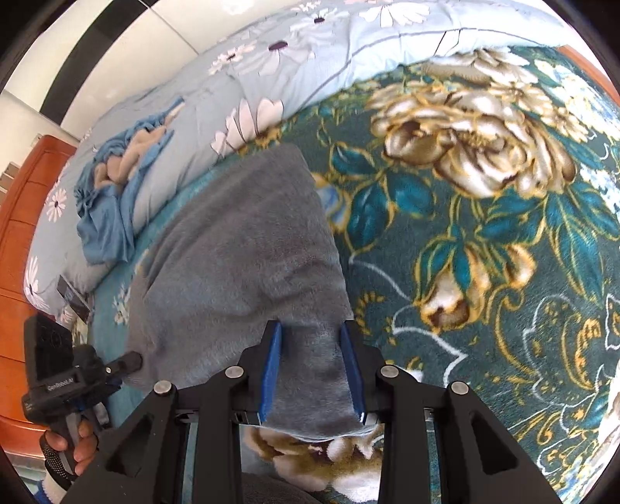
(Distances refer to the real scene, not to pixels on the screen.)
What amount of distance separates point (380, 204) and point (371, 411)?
6.48 inches

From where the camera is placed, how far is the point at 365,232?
18.9cm

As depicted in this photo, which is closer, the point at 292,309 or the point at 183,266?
the point at 292,309

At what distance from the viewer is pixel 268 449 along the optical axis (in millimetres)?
167

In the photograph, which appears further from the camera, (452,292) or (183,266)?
(183,266)

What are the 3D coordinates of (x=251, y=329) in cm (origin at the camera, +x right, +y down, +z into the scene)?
(-3.5, 3.8, 13.9)

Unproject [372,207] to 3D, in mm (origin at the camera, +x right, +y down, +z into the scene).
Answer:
(54, -50, 192)

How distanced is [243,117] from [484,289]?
0.338 meters

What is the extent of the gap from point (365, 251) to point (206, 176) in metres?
0.275

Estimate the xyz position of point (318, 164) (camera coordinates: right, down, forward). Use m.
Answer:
(0.010, -0.106, 0.232)

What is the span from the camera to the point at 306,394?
0.119 metres

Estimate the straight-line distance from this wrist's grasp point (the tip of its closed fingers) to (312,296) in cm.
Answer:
2.0

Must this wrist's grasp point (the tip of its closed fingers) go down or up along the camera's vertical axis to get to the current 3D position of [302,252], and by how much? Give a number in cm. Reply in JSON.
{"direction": "up", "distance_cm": 4.5}

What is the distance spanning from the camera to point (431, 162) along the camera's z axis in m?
0.178

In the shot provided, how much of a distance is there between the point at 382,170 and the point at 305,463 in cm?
26.7

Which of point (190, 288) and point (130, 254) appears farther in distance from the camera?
point (130, 254)

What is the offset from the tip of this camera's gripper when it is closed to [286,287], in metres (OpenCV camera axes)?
(-0.014, -0.024, 0.011)

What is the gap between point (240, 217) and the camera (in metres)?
0.165

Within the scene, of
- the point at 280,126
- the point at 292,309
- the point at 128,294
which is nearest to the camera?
the point at 292,309

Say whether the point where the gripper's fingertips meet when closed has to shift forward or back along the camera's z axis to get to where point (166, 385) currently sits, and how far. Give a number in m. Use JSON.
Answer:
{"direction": "back", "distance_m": 0.066}

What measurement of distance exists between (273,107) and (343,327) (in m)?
0.285

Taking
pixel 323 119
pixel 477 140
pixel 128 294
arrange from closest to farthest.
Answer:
1. pixel 477 140
2. pixel 323 119
3. pixel 128 294

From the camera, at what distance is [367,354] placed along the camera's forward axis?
0.291 feet

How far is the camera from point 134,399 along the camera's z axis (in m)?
0.283

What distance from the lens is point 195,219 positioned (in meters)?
0.181

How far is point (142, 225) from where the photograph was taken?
0.377 meters

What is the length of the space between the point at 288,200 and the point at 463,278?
13.7cm
